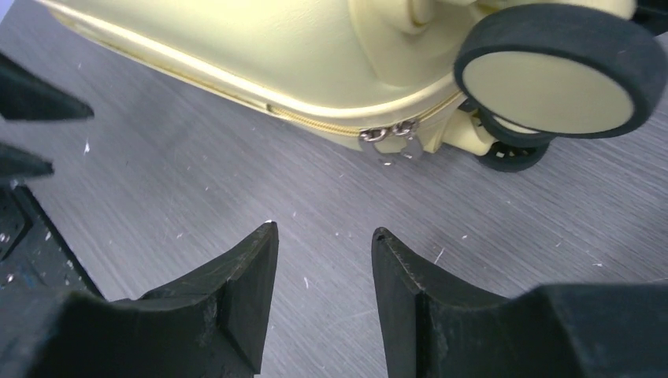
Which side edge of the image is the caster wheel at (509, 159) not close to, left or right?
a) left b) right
a) left
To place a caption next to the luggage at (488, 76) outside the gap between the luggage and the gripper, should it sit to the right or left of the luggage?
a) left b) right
b) right
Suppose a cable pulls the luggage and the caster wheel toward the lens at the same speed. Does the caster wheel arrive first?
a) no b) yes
a) no
